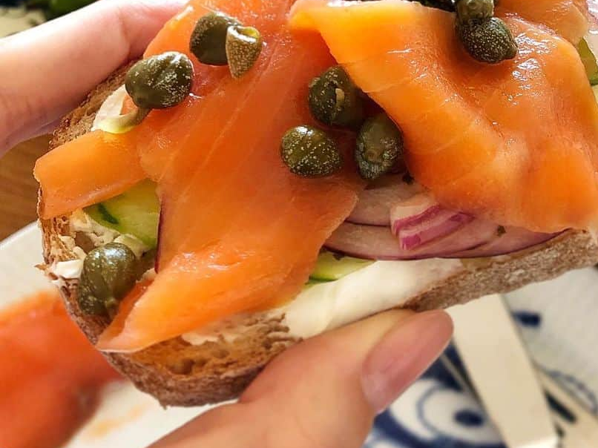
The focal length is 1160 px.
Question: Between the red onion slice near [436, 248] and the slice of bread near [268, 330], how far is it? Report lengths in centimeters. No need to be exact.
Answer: 4 centimeters

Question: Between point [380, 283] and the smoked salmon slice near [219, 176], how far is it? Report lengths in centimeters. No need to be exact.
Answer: 4 centimeters

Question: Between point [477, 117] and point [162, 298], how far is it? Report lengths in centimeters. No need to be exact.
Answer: 6 centimeters

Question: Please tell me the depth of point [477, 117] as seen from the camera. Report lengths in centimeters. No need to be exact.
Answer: 21 centimeters

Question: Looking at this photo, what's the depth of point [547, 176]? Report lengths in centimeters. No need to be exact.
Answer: 21 centimeters

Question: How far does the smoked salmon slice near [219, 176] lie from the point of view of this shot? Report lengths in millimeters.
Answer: 213 millimeters

